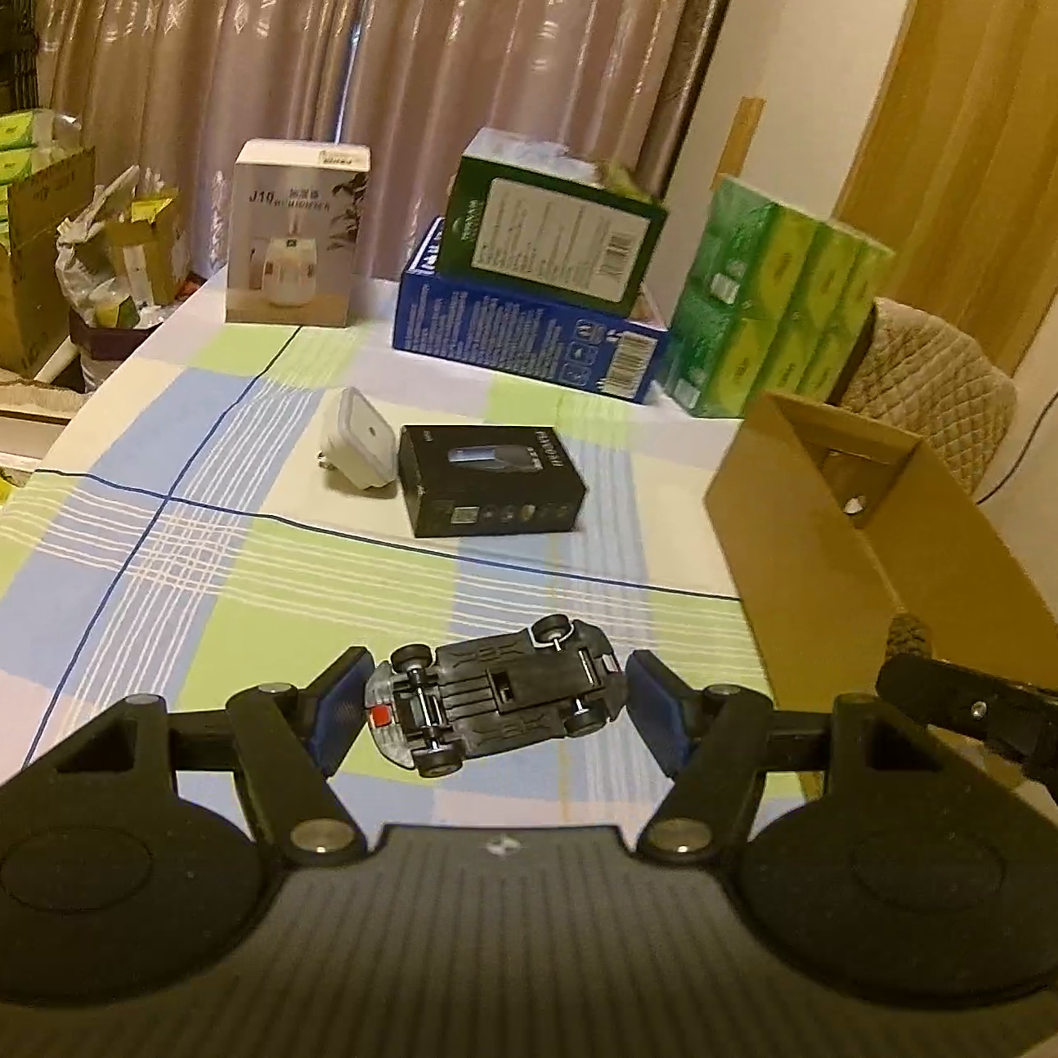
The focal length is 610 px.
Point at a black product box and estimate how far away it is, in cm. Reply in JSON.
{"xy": [490, 482], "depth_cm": 42.4}
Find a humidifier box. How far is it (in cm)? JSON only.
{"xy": [298, 233], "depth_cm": 53.6}
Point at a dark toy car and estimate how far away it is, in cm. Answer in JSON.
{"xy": [495, 699], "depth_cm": 13.0}
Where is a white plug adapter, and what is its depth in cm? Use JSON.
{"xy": [356, 437], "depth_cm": 41.6}
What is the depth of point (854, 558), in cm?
32.4
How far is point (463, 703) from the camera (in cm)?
12.9
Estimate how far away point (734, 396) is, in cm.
66.7
